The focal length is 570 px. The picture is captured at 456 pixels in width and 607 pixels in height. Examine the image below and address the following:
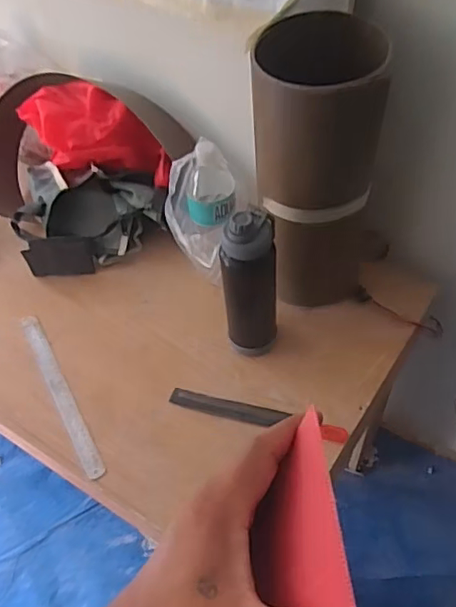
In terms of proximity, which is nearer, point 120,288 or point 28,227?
point 120,288

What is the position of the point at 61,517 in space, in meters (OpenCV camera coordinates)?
(-0.410, 0.525, 1.354)

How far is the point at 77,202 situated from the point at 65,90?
19.3 cm

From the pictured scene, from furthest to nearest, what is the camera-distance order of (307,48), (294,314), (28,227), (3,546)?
(3,546)
(28,227)
(294,314)
(307,48)

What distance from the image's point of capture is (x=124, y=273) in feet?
3.393

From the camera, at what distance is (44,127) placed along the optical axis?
1.028m

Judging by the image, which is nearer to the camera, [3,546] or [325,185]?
[325,185]

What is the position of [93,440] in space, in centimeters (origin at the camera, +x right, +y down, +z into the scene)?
(-20.5, 20.9, 84.8)

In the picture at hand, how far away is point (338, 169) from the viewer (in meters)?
0.771

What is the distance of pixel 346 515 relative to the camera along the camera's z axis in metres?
1.396

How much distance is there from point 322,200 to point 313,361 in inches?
10.43

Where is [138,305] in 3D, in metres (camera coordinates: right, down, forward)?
(-0.154, 0.005, 0.984)

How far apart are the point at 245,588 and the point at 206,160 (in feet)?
2.266

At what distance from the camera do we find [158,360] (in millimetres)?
917

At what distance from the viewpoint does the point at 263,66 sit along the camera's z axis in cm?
70.3

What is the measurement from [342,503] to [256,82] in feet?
3.449

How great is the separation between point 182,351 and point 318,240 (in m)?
0.286

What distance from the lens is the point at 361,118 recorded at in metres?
0.711

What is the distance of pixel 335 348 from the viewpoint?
92.6 cm

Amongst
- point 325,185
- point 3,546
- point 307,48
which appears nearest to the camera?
point 307,48

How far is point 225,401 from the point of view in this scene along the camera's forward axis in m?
0.879

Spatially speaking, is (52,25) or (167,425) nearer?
(167,425)

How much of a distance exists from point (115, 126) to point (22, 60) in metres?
0.318
